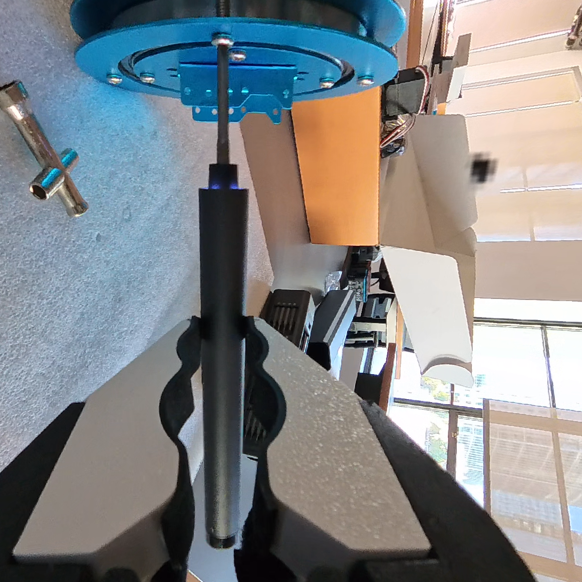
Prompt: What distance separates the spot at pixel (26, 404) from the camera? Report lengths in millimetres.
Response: 137 millimetres

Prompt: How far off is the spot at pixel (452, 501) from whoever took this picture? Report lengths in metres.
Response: 0.071 metres

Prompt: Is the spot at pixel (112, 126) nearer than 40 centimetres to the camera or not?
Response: yes

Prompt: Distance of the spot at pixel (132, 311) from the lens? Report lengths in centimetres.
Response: 20.0 centimetres

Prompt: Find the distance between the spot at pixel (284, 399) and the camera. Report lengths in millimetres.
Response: 93 millimetres

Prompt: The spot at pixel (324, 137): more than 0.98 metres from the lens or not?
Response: no

